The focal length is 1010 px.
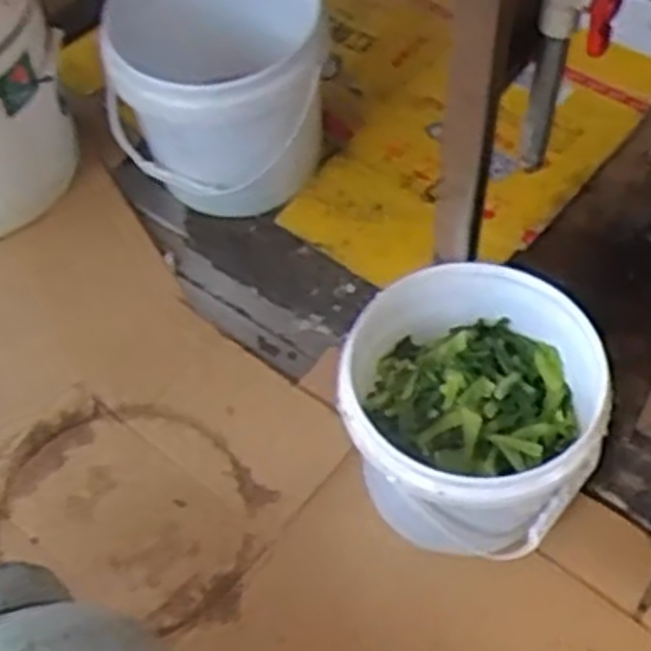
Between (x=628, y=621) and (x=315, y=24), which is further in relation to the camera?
(x=315, y=24)

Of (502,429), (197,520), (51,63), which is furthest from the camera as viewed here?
(51,63)

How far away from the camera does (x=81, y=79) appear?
4.718 feet

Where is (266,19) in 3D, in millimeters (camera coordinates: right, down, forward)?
(-66, -346, 1164)

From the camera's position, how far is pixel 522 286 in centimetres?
95.7

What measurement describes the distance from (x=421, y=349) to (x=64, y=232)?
0.490 meters

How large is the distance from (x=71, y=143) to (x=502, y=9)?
2.257 ft

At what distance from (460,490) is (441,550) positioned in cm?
16.6

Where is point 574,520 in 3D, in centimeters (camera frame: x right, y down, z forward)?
(26.0, 20.4, 103.8)

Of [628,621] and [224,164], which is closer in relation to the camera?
[628,621]

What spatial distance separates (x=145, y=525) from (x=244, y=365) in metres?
0.217

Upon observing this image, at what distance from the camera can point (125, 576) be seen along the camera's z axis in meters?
1.011

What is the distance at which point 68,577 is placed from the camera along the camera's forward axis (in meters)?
1.005

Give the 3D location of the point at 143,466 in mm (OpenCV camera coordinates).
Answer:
(-198, 155, 1093)

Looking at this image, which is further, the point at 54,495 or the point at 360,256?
the point at 360,256

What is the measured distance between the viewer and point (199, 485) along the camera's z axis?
107.6 centimetres

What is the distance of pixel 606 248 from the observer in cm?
123.3

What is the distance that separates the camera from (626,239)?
1.238 metres

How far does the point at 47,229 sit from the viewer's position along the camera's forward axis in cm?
124.9

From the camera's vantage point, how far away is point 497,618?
973 millimetres

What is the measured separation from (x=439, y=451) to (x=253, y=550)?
9.40 inches

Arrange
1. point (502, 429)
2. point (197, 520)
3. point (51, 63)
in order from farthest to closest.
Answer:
point (51, 63) → point (197, 520) → point (502, 429)

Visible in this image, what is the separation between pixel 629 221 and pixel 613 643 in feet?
1.755
